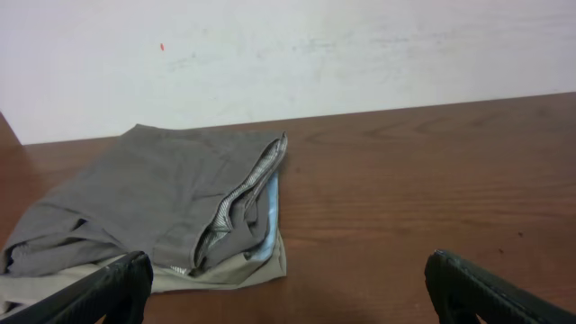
Is the fabric seen at [139, 203] within a radius of 0.13 m around the gripper fingertips?
no
